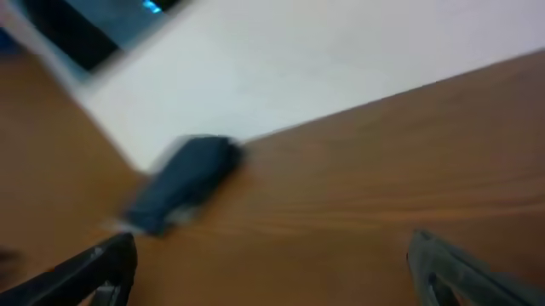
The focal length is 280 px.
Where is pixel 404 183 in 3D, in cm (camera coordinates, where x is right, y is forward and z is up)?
(17.3, 35.4, -4.0)

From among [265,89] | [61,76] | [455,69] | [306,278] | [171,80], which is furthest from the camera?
[61,76]

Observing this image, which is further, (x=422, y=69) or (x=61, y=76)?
(x=61, y=76)

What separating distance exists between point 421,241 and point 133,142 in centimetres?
105.7

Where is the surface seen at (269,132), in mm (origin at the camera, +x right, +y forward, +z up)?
(-1, 733, 52)

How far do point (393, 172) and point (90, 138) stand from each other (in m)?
0.927

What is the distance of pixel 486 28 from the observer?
1.448 ft

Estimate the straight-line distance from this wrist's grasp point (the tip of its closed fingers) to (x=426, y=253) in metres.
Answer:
0.049

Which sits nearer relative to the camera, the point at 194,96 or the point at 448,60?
the point at 448,60

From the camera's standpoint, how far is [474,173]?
1.017 ft

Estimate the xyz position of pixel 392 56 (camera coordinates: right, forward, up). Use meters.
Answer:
(0.231, 0.516, 0.179)

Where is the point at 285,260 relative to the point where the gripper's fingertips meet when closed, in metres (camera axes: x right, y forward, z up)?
(0.020, 0.255, -0.103)

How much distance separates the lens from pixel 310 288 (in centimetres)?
29.8

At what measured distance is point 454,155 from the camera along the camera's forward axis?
0.348 meters

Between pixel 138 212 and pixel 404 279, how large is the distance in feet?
1.961

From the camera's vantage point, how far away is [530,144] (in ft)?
0.999

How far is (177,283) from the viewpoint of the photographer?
1.387 ft

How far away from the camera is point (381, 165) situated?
1.332 ft

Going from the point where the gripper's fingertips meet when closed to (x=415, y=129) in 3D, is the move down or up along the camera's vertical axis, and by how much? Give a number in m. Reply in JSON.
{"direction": "up", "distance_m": 0.070}

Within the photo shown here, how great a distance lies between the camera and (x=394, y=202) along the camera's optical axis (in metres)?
0.336

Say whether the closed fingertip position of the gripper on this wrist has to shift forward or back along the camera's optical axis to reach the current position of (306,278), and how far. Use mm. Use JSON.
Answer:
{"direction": "forward", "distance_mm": 218}

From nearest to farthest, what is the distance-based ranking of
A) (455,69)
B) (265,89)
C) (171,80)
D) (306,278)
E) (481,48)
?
(306,278) → (481,48) → (455,69) → (265,89) → (171,80)

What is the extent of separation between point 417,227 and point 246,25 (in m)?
0.505

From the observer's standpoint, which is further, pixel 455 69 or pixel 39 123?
pixel 39 123

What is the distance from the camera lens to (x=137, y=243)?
61.3 cm

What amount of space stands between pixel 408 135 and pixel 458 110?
0.267ft

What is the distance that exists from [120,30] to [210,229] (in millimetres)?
597
